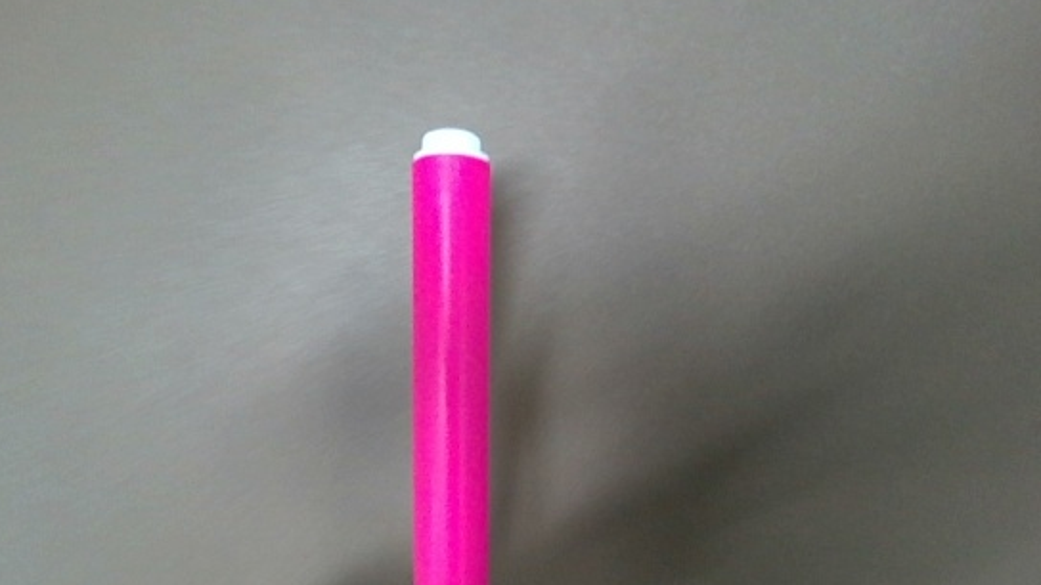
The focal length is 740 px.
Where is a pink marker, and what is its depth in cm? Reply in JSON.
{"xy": [448, 165], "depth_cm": 12.7}
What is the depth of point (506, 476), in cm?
17.8
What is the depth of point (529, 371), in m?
0.175
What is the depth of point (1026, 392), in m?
0.174
